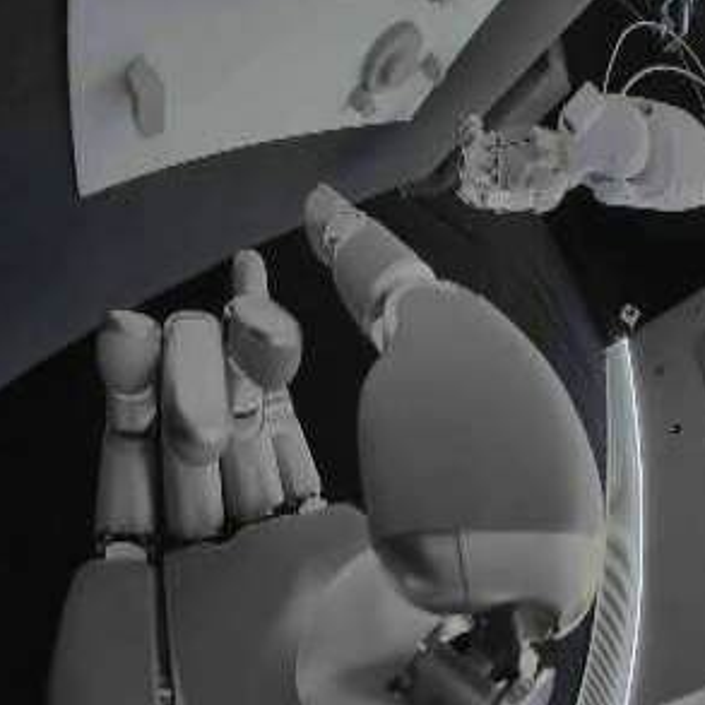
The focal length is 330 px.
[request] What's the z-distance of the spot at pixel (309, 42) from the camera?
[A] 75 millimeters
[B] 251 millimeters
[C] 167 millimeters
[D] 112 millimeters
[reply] C
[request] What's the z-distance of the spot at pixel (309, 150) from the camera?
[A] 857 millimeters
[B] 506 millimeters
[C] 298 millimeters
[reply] C
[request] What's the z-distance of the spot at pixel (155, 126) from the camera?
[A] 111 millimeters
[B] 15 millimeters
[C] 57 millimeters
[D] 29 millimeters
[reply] A
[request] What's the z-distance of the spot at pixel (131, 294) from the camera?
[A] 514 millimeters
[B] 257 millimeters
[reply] B
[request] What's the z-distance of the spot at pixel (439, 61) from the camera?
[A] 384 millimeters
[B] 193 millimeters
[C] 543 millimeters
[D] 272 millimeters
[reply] D
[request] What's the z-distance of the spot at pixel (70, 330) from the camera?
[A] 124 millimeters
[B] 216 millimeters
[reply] B
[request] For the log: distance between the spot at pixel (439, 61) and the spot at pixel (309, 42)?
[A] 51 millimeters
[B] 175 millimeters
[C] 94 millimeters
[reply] B
